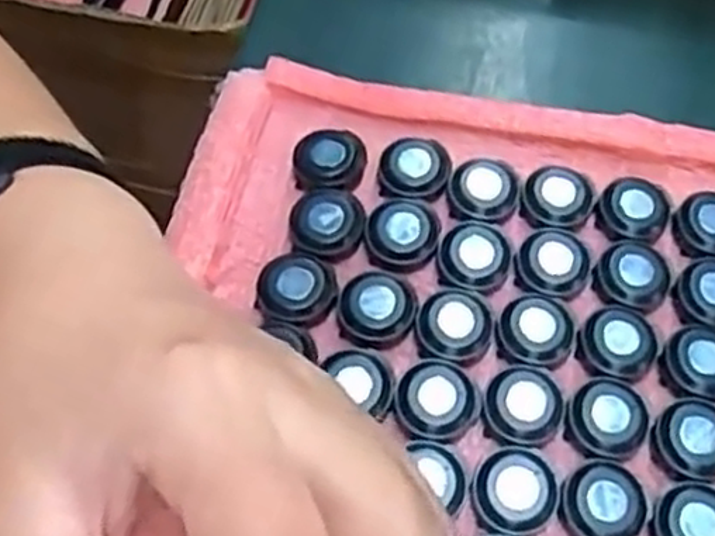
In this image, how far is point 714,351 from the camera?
1.154 feet

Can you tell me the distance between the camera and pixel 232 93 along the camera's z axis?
1.345 feet

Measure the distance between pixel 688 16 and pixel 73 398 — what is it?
40.6cm

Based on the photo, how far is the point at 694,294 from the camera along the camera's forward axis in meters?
0.363

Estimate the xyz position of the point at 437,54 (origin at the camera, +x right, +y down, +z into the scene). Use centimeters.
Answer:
(3.9, -10.6, 45.2)

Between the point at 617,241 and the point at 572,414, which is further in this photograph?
the point at 617,241

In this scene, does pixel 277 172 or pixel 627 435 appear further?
pixel 277 172

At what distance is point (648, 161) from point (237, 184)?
177 millimetres

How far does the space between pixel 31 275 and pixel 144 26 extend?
38.5 centimetres

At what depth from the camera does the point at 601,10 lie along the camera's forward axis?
0.491 metres

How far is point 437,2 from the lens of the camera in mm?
477

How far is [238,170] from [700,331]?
196 millimetres

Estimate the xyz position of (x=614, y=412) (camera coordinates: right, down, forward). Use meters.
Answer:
(0.094, 0.052, 0.342)

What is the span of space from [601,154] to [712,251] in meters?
0.064

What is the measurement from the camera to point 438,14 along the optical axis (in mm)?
469

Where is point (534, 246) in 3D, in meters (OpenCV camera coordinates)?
(0.071, -0.009, 0.373)

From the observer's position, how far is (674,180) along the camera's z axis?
40.5 cm

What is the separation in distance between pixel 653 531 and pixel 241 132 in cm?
22.4

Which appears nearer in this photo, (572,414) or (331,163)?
(572,414)

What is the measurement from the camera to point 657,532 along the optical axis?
0.326 meters

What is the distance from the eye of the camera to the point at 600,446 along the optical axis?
1.100 ft
